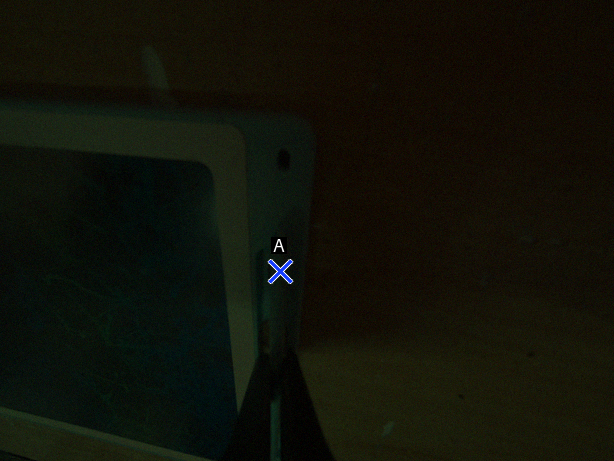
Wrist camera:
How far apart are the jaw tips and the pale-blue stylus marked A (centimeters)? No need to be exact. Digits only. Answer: 4
